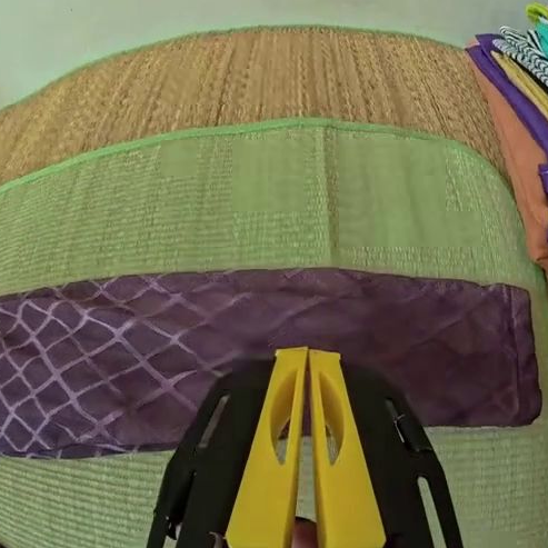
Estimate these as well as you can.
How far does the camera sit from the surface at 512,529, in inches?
~5.0 in

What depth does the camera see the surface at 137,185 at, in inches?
~11.3 in

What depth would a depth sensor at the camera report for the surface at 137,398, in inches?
~7.6 in

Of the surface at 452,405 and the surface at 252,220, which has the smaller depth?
the surface at 452,405

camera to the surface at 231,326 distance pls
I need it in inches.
~8.2 in

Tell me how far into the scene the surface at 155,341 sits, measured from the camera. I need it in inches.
~8.3 in

